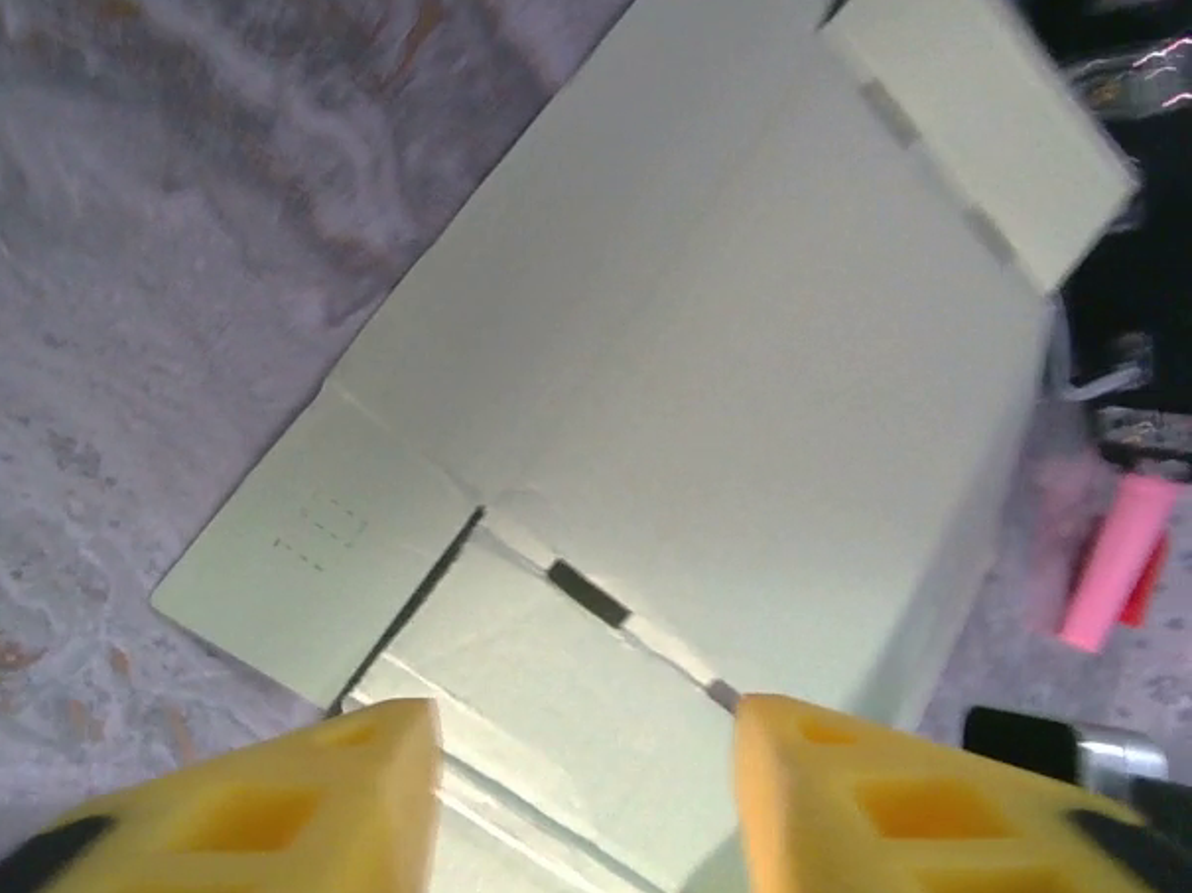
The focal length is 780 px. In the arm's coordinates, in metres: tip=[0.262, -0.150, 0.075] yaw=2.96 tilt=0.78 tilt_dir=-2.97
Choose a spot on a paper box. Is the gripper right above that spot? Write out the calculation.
Paper box: pixel (720, 369)
Where the gripper would land: (338, 590)
Offset right in the image ≈ 0.084 m
Offset up in the image ≈ 0.036 m
Image right, in the arm's axes = (cos(yaw), sin(yaw)) = (cos(2.96), sin(2.96)) = (-0.984, 0.181)
Image up, in the arm's axes = (-sin(yaw), cos(yaw)) = (-0.181, -0.984)
Move = offset right × image right + offset up × image up = 0.084 × (-0.984, 0.181) + 0.036 × (-0.181, -0.984) = (-0.089, -0.020) m
Target = tip + move = (0.262, -0.150) + (-0.089, -0.020) = (0.173, -0.170) m
Length of the move = √((-0.089)² + (-0.020)²) = 0.091 m
Lined up (within 0.02 m)? 0.091 ≥ 0.02, so no
